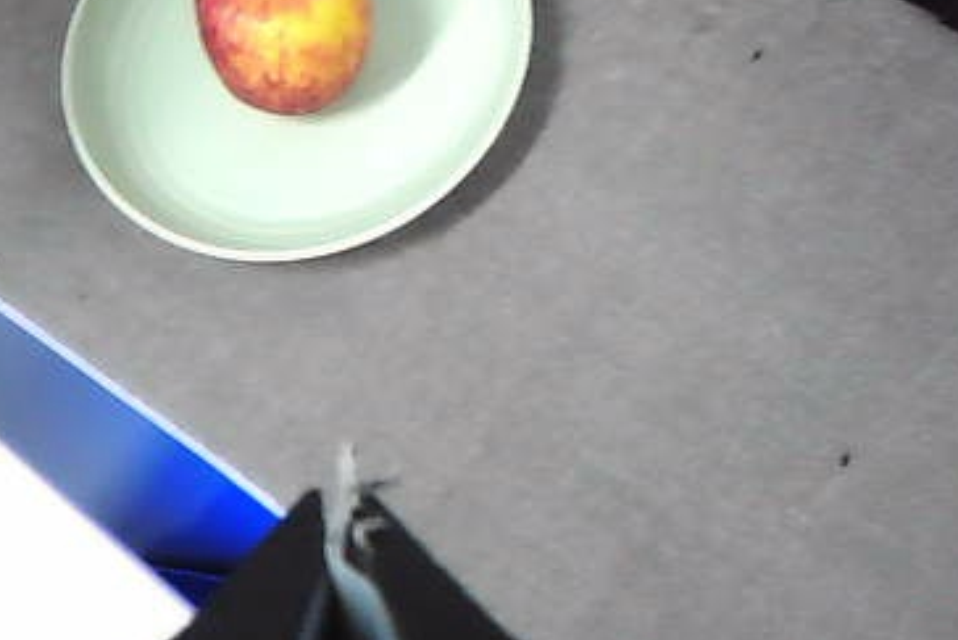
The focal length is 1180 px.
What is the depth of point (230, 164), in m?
0.497
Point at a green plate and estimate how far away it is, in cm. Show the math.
Location: (230, 177)
Endpoints: (64, 51), (527, 51)
Size in pixels = 527 - 64 = 463 px
Real size ≈ 19.6 cm
Depth = focal length * real size / size in pixels = 1180 * 19.6 / 463 = 50.0 cm
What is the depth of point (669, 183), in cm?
46.5
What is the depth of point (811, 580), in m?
0.405
